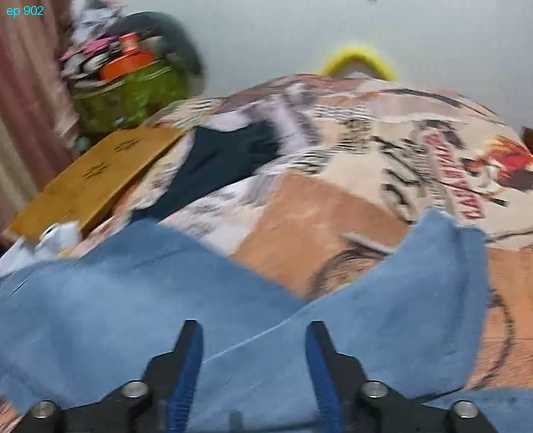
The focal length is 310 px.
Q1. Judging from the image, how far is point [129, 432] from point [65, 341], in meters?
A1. Roughly 0.213 meters.

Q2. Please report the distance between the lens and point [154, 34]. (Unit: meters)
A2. Roughly 1.423 meters.

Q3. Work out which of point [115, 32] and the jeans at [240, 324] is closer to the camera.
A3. The jeans at [240, 324].

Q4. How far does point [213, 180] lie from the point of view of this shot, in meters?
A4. Roughly 0.461 meters.

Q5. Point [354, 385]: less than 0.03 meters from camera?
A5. No.

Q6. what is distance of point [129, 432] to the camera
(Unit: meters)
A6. Roughly 0.054 meters.

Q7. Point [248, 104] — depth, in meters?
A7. Roughly 0.790 meters.

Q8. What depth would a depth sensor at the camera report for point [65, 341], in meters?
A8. Roughly 0.208 meters.

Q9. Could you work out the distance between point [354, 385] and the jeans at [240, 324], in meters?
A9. Roughly 0.177 meters.

